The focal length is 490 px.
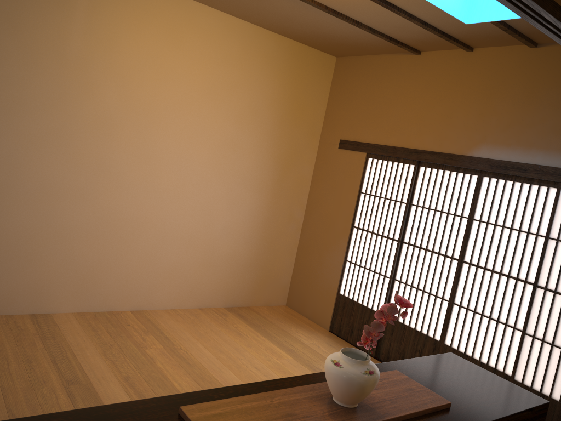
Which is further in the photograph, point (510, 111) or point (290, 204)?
point (290, 204)

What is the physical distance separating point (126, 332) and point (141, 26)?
272 cm

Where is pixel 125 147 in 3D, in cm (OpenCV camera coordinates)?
(-143, -45, 447)

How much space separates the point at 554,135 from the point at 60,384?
3.99 meters

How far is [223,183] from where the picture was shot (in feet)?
16.9

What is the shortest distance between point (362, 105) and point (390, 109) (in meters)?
0.40

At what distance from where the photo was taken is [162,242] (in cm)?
487

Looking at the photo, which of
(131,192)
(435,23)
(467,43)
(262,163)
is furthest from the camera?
(262,163)

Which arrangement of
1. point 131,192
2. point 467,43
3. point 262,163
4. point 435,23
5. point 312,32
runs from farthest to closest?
1. point 262,163
2. point 312,32
3. point 131,192
4. point 467,43
5. point 435,23

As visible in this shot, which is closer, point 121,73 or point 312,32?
point 121,73

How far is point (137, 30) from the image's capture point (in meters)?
4.35

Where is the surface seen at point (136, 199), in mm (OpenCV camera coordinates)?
(-1370, 27, 4625)

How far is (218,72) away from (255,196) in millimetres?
1405

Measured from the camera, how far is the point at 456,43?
13.8ft

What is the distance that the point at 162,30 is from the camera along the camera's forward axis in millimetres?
4482

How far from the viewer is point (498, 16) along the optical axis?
2.70 metres

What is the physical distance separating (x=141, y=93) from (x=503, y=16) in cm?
309

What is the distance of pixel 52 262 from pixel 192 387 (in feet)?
5.74

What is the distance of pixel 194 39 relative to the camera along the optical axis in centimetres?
468

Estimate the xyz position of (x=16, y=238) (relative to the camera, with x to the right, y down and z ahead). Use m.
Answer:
(-2.21, 0.35, 4.07)

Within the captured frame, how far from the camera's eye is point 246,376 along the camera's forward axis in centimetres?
389

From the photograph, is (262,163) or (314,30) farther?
(262,163)

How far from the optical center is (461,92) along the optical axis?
439 cm
